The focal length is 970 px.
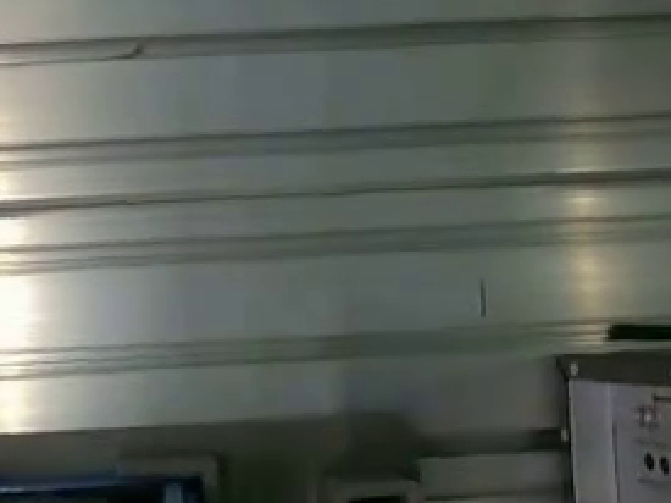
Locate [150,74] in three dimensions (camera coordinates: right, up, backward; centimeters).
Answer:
(-7.2, 6.9, -37.4)

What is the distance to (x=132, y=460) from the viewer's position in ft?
1.166

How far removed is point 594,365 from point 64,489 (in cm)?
19.0

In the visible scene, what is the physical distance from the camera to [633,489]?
14.39 inches

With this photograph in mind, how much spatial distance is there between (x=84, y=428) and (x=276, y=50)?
164mm

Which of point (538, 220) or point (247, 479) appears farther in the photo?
point (538, 220)

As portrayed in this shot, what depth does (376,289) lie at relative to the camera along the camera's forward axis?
38.2 cm

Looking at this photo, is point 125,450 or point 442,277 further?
point 442,277

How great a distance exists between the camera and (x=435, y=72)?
39.4cm

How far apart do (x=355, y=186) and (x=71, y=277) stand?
11.5 centimetres

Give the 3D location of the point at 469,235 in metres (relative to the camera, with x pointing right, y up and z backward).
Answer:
(0.050, 0.006, -0.391)

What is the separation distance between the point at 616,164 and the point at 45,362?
23.5 cm

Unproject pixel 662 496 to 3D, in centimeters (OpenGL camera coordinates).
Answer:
(10.9, -8.3, -34.6)

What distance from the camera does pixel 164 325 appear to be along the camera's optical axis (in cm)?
36.6

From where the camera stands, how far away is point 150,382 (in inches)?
14.29

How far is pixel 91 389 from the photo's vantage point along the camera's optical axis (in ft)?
1.177

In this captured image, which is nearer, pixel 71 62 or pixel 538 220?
pixel 71 62

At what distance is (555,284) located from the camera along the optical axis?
39.5cm

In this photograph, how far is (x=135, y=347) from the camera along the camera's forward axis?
363 mm

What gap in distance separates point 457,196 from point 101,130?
0.460 ft

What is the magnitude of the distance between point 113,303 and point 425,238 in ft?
0.404
